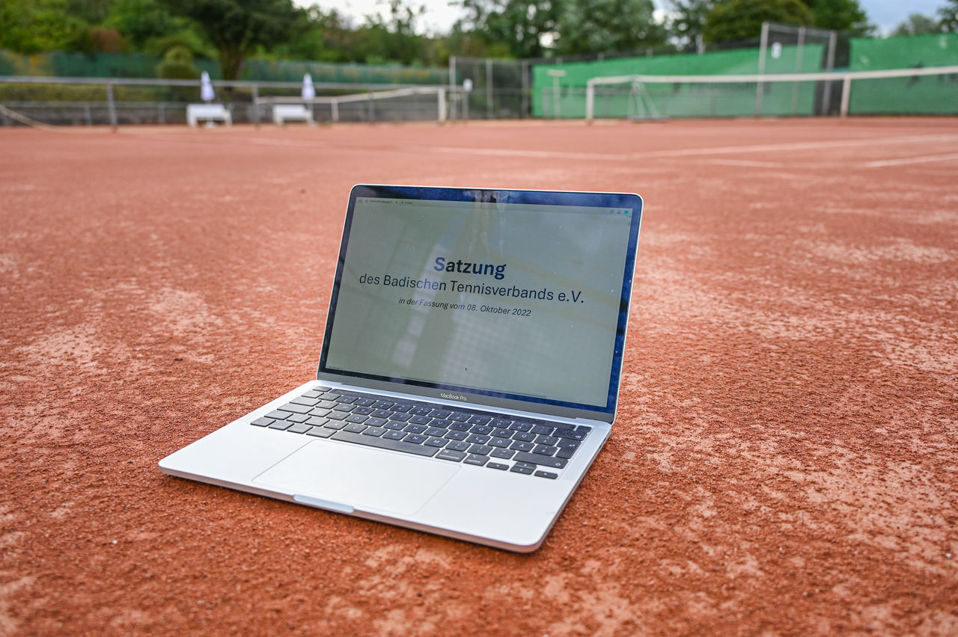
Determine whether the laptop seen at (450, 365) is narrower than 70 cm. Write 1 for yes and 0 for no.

1

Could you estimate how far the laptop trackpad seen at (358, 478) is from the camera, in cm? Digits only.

73.9

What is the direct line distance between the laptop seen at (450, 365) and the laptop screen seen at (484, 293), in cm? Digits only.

7.0

